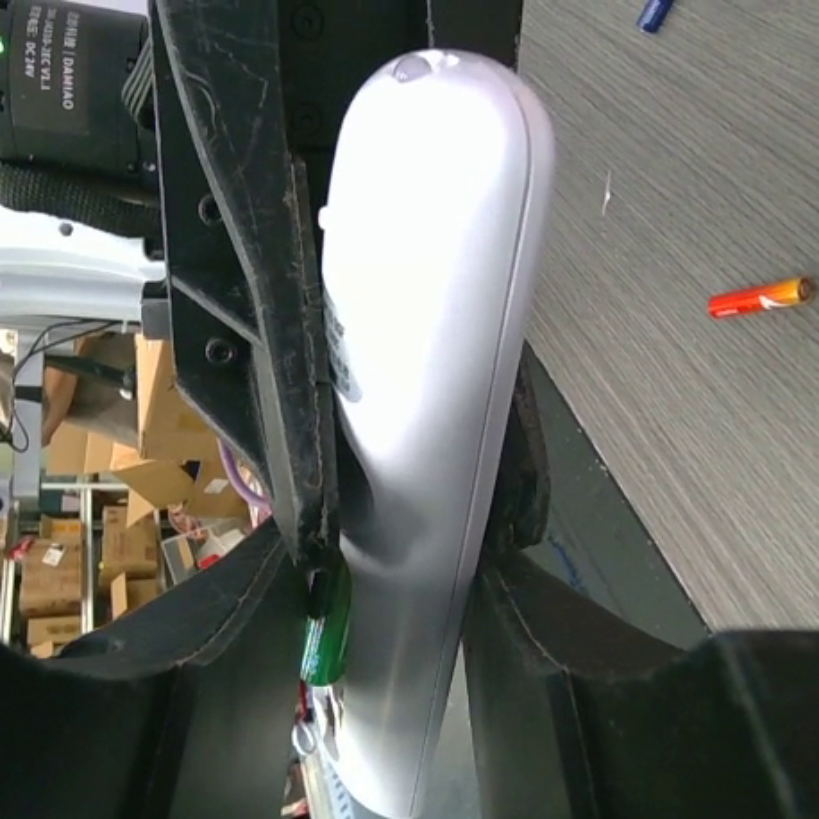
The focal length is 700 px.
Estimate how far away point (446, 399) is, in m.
0.087
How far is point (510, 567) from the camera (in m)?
0.101
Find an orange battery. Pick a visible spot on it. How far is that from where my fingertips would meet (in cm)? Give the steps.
Where the fingertips would meet: pixel (382, 513), depth ≈ 14.9 cm
Orange battery: pixel (789, 294), depth ≈ 27.3 cm
Forward = object depth - fingertip depth = 27.3 - 14.9 = 12.4 cm
Right of the fingertips ≈ 15.7 cm
Down from the fingertips ≈ -7.1 cm
Straight-line distance = √(forward² + right² + down²) = √(12.4² + 15.7² + (-7.1)²) = 21.2 cm
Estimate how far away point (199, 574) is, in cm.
9.8
